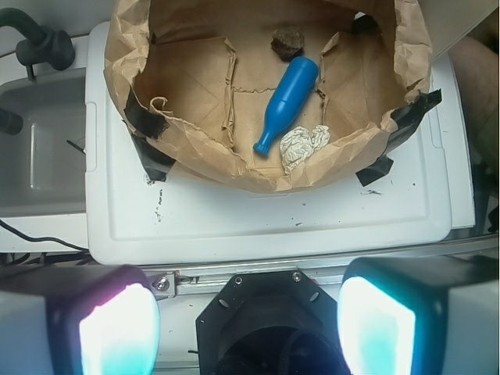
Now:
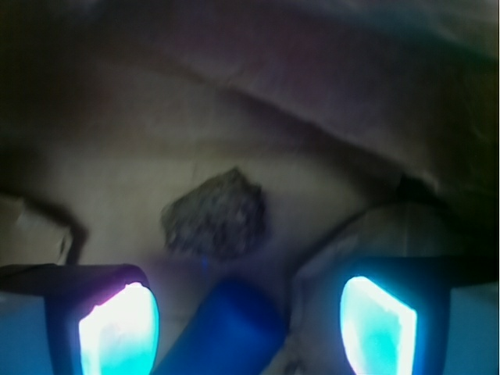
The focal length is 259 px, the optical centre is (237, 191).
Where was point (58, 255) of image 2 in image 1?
[221, 58]
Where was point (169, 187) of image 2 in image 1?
[260, 32]
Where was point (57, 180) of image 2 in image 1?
[219, 33]
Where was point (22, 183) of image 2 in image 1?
[205, 35]
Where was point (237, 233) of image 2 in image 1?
[288, 38]
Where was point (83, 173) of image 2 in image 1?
[229, 30]
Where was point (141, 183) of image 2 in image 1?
[250, 31]
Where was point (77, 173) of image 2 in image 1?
[226, 30]
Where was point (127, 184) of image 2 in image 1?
[245, 32]
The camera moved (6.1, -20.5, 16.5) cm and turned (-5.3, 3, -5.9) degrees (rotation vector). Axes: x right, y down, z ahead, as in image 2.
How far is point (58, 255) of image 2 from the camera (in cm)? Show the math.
Match in image 1: (221, 58)
Lens distortion: too large to triangulate
Depth ~ 10.6 cm
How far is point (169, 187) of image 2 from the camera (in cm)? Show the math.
Match in image 1: (260, 32)
Lens distortion: too large to triangulate
Depth ~ 10.8 cm
